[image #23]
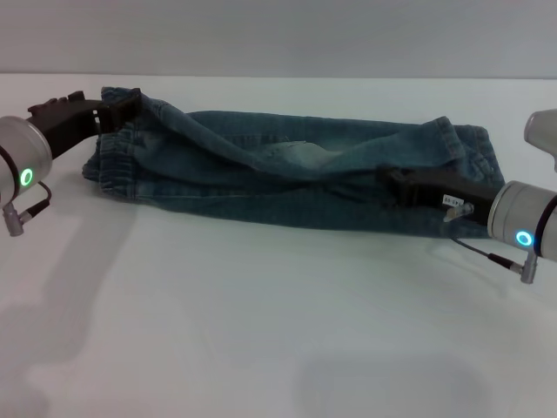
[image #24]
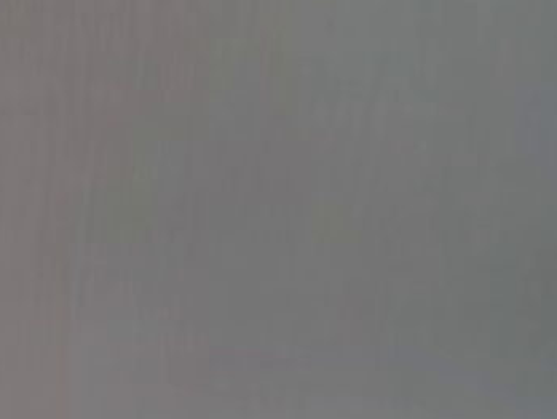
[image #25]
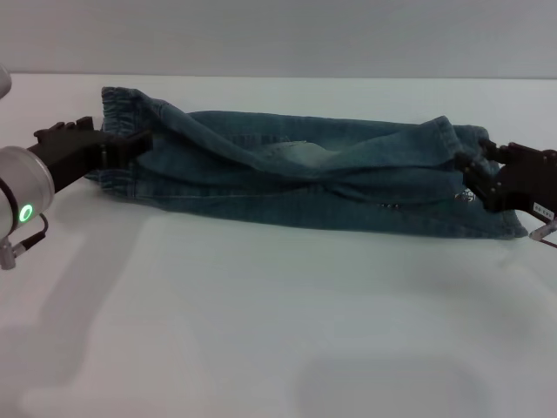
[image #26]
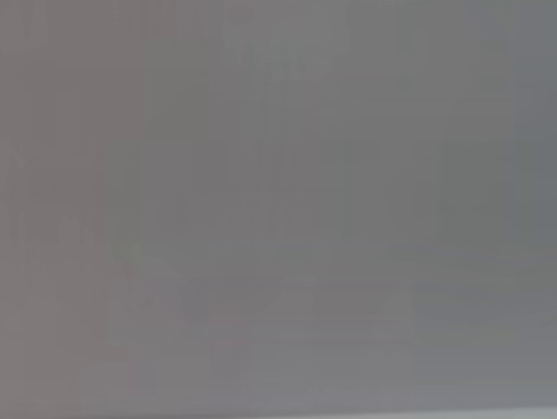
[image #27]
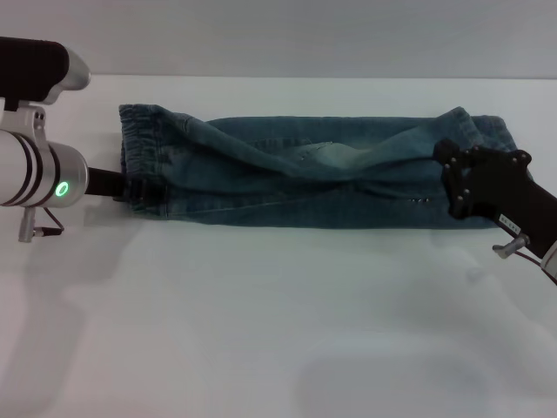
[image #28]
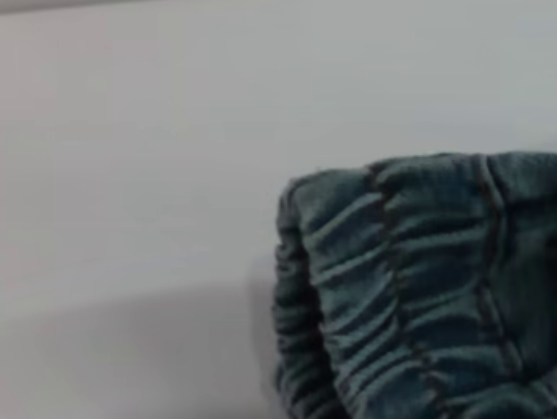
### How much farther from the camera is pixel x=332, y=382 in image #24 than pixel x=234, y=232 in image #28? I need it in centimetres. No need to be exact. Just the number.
10

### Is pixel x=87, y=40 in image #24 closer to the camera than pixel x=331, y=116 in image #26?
yes

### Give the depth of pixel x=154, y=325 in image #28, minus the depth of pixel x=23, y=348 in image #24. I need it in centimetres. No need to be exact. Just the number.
-10

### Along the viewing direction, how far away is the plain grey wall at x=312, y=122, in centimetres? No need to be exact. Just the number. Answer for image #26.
37

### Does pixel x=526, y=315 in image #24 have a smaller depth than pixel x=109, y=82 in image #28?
no

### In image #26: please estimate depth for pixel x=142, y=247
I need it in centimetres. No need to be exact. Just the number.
39

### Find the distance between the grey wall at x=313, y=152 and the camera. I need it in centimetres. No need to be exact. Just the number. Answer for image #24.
35

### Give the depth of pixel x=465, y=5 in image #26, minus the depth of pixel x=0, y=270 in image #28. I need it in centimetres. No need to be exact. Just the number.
6

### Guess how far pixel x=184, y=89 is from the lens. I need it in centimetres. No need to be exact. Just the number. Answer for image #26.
36

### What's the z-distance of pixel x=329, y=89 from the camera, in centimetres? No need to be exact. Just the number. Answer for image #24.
34

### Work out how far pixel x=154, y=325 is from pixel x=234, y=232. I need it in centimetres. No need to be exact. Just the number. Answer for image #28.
4

